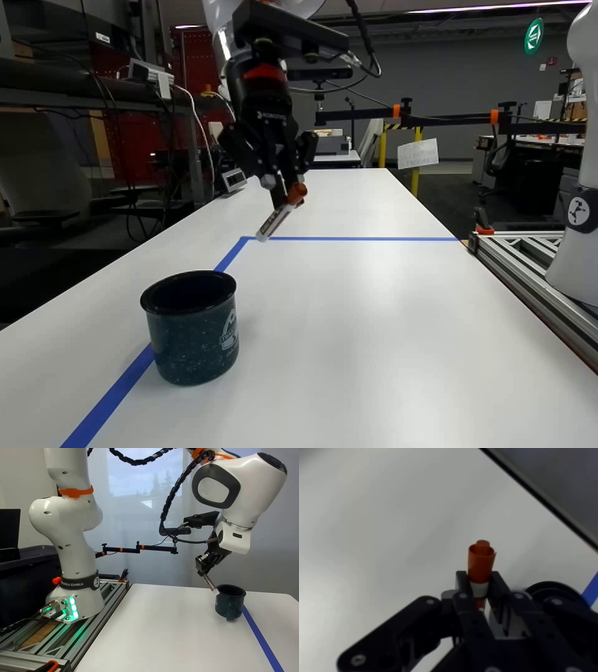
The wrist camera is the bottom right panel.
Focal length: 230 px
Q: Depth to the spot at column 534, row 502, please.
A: ~15.7 inches
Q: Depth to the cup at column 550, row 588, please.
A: ~10.7 inches
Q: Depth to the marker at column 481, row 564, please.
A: ~6.1 inches
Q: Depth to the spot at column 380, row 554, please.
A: ~13.2 inches
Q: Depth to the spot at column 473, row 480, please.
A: ~15.2 inches
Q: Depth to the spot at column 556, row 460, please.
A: ~41.6 inches
